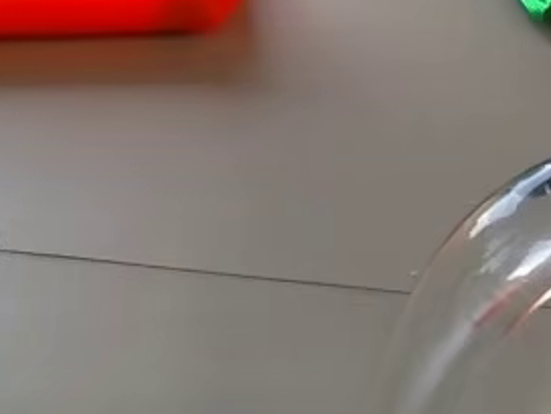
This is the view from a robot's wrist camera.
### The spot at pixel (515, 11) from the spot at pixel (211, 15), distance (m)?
About 0.182 m

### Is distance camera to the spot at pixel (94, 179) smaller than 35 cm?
Yes

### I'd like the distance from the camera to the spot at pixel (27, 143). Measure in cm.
About 21.7 cm

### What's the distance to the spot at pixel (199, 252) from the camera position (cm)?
About 19.2 cm

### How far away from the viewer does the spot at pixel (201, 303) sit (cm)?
About 17.7 cm

